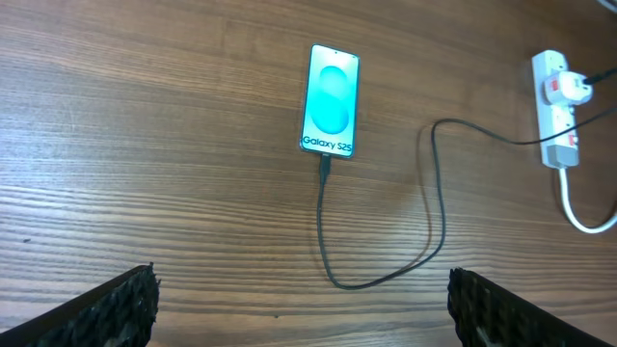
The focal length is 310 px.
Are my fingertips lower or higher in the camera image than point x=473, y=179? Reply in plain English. In the camera image, the fingertips appear lower than point x=473, y=179.
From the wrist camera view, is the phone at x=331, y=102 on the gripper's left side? no
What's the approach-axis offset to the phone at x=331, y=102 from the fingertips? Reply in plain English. Depth-wise, along the approach, the phone at x=331, y=102 lies in front of the fingers by 0.329 meters.
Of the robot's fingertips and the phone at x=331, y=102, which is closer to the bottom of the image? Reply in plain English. The robot's fingertips are nearer the bottom of the image than the phone at x=331, y=102.
